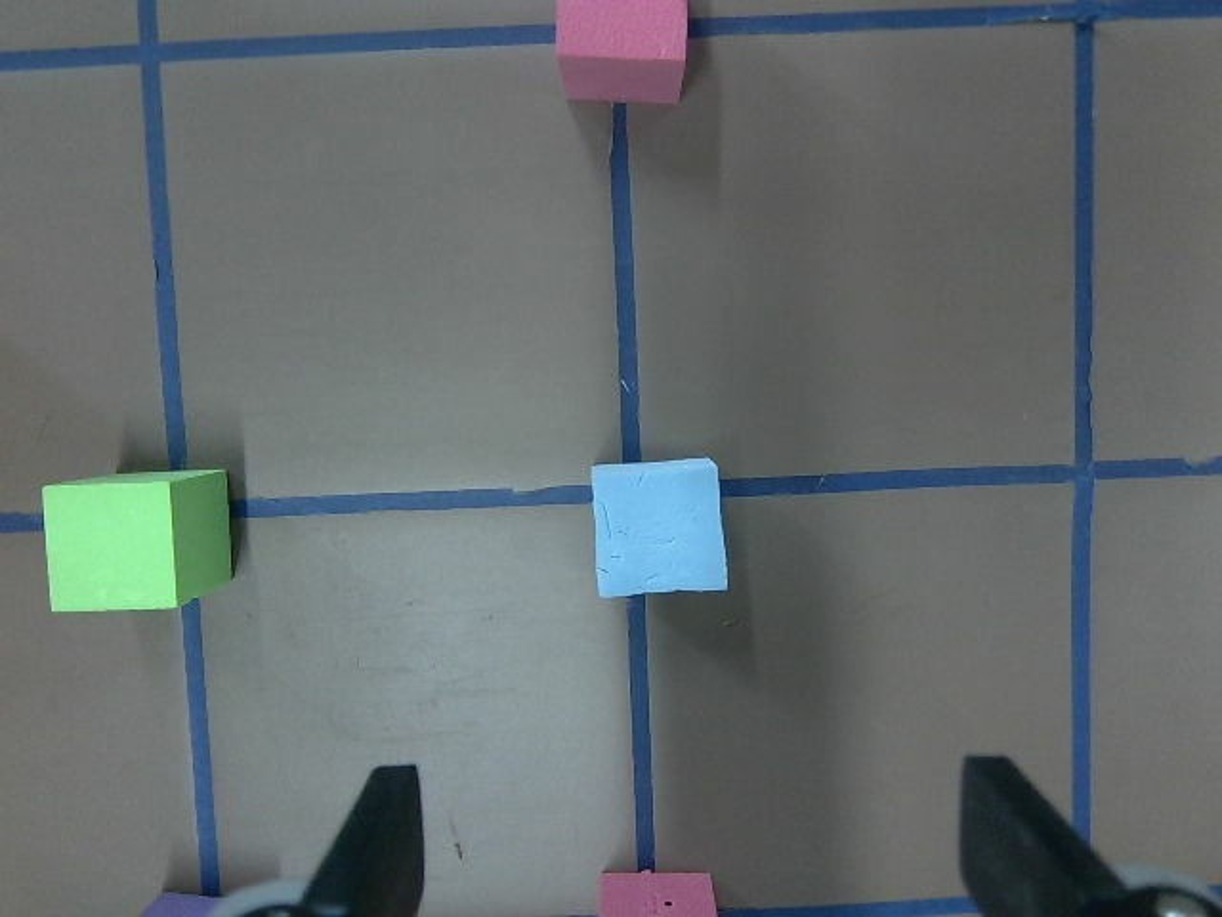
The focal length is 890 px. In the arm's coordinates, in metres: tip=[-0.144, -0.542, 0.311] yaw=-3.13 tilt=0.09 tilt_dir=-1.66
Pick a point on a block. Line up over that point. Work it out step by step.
Block: at (134, 539)
Where the gripper would land: (643, 573)
Gap right in the image ~ -0.238 m
Gap up in the image ~ 0.020 m
Image right, in the arm's axes = (cos(yaw), sin(yaw)) = (cos(-3.13), sin(-3.13)) = (-1.000, -0.012)
Image up, in the arm's axes = (-sin(yaw), cos(yaw)) = (0.012, -1.000)
Move = gap right * image right + gap up * image up = -0.238 * (-1.000, -0.012) + 0.020 * (0.012, -1.000) = (0.238, -0.017) m
Goal = tip + move = (-0.144, -0.542) + (0.238, -0.017) = (0.094, -0.559) m
Length of the move = sqrt(0.238**2 + (-0.017)**2) = 0.239 m
Lined up already (within 0.02 m)? 0.239 >= 0.02, so no
